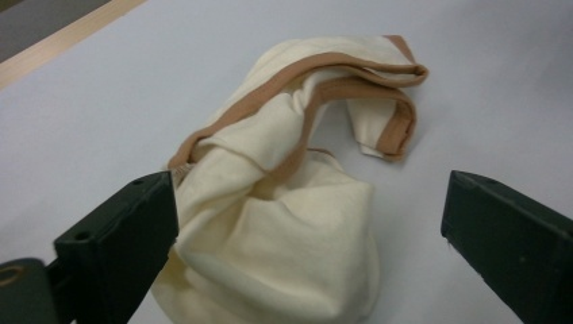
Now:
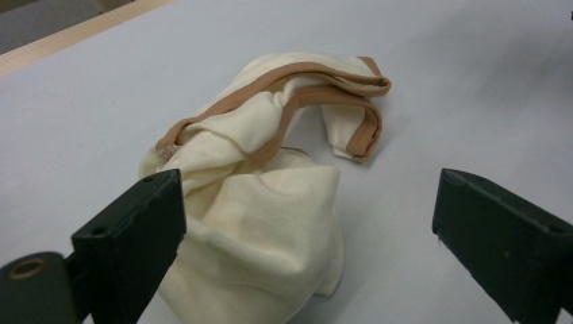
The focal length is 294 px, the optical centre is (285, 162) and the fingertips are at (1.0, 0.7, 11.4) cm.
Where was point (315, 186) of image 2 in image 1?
[348, 212]
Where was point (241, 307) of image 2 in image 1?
out of view
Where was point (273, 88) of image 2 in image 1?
[292, 86]
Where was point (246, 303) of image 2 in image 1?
out of view
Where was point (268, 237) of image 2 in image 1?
[298, 275]
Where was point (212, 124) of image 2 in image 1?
[227, 140]
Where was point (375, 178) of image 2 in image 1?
[410, 178]
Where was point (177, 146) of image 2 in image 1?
[190, 165]
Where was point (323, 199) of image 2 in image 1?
[358, 227]
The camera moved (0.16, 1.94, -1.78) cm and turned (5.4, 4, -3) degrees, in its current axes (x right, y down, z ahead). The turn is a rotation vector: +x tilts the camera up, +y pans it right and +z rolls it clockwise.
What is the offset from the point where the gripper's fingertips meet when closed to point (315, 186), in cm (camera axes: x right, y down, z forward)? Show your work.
Match in image 1: (348, 212)
Lens distortion: small
With the camera's turn undone = (348, 212) rotated by (-5.4, -4, 3) degrees = (324, 243)
Shift in y = 243 - 186 = 57 px
Pixels from centre = 243 - 162 = 81 px
Depth = (focal length * move down - pixels from centre * move ahead) / shift = (294 * 1.94 - 81 * (-1.78)) / 57 = (570.36 - (-144.18)) / 57 = 714.54 / 57 = 12.5 cm
Right of the camera = (x - centre x) * depth / focal length = (315 - 285) * 12.5 / 294 = 1.3 cm
Down from the camera = (y - centre y) * depth / focal length = (186 - 162) * 12.5 / 294 = 1.0 cm
From the fingertips = (right, down, depth) - fingertips = (1.3, 1.0, 12.5) - (1.0, 0.7, 11.4) = (0.3, 0.3, 1.1) cm
If I closed now, would that point be between the fingertips? maybe
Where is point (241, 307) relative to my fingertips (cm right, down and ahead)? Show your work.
Match in image 1: out of view, so can't triangulate
Depth by eye: about 11.9 cm
Right of the camera = (x - centre x) * depth / focal length = (241 - 285) * 11.9 / 294 = -1.8 cm
Down from the camera = (y - centre y) * depth / focal length = (307 - 162) * 11.9 / 294 = 5.9 cm
From the fingertips = (right, down, depth) - fingertips = (-1.8, 5.9, 11.9) - (1.0, 0.7, 11.4) = (-2.8, 5.2, 0.5) cm
If I closed now, would that point be between the fingertips? no
